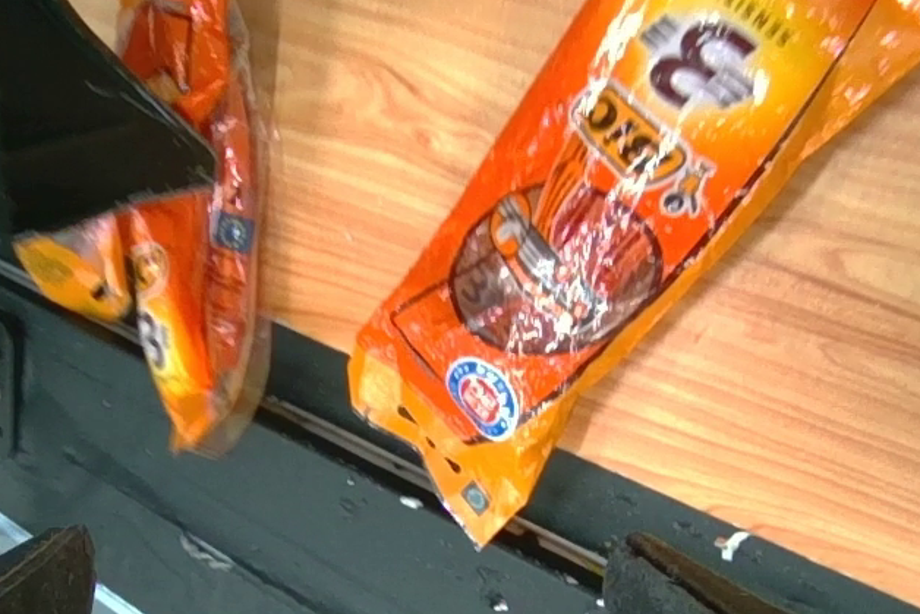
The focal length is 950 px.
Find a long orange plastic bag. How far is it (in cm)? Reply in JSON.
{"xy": [759, 19], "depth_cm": 19.6}
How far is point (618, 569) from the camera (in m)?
0.14
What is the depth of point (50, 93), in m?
0.25
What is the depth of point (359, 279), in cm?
30.5
